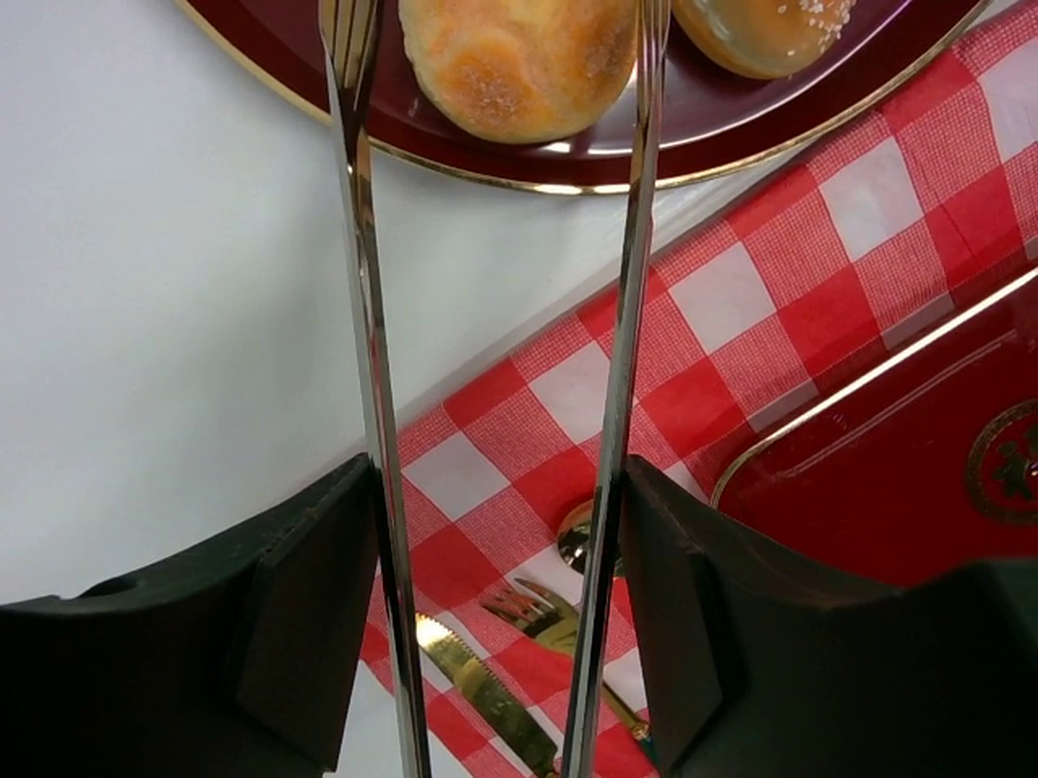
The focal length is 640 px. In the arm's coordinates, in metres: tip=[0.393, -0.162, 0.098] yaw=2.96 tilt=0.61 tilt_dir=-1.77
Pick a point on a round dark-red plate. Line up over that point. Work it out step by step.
Round dark-red plate: pixel (725, 122)
Where the gripper would land: (501, 384)
Offset right in the picture ≈ 0.073 m
Offset up in the picture ≈ 0.087 m
Picture right, in the arm's axes = (cos(yaw), sin(yaw)) = (cos(2.96), sin(2.96)) = (-0.984, 0.181)
Picture up, in the arm's axes = (-sin(yaw), cos(yaw)) = (-0.181, -0.984)
Move = offset right × picture right + offset up × picture up = 0.073 × (-0.984, 0.181) + 0.087 × (-0.181, -0.984) = (-0.088, -0.072) m
Target = tip + move = (0.393, -0.162) + (-0.088, -0.072) = (0.305, -0.234) m
Distance to move = √((-0.088)² + (-0.072)²) = 0.114 m
Lined up already (within 0.02 m)? 0.114 ≥ 0.02, so no
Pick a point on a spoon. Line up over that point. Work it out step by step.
Spoon: pixel (574, 530)
Where the gripper would land: (501, 384)
Offset right in the picture ≈ 0.027 m
Offset up in the picture ≈ -0.060 m
Picture right, in the arm's axes = (cos(yaw), sin(yaw)) = (cos(2.96), sin(2.96)) = (-0.984, 0.181)
Picture up, in the arm's axes = (-sin(yaw), cos(yaw)) = (-0.181, -0.984)
Move = offset right × picture right + offset up × picture up = 0.027 × (-0.984, 0.181) + (-0.060) × (-0.181, -0.984) = (-0.016, 0.064) m
Target = tip + move = (0.393, -0.162) + (-0.016, 0.064) = (0.377, -0.098) m
Distance to move = √((-0.016)² + 0.064²) = 0.066 m
Lined up already (within 0.02 m)? 0.066 ≥ 0.02, so no
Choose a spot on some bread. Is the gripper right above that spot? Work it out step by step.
Bread: pixel (763, 39)
Where the gripper would land: (501, 384)
Offset right in the picture ≈ 0.073 m
Offset up in the picture ≈ 0.104 m
Picture right, in the arm's axes = (cos(yaw), sin(yaw)) = (cos(2.96), sin(2.96)) = (-0.984, 0.181)
Picture up, in the arm's axes = (-sin(yaw), cos(yaw)) = (-0.181, -0.984)
Move = offset right × picture right + offset up × picture up = 0.073 × (-0.984, 0.181) + 0.104 × (-0.181, -0.984) = (-0.091, -0.089) m
Target = tip + move = (0.393, -0.162) + (-0.091, -0.089) = (0.302, -0.251) m
Distance to move = √((-0.091)² + (-0.089)²) = 0.127 m
Lined up (within 0.02 m)? 0.127 ≥ 0.02, so no
